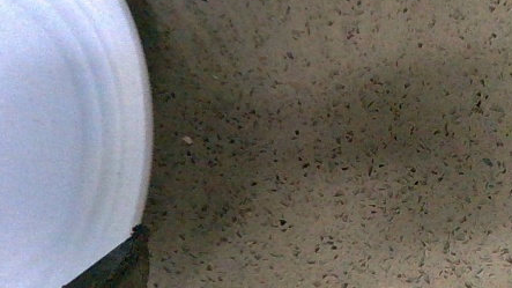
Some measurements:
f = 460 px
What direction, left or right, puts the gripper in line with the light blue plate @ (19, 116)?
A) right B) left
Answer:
B
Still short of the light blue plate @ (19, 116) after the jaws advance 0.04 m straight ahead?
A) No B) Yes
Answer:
B
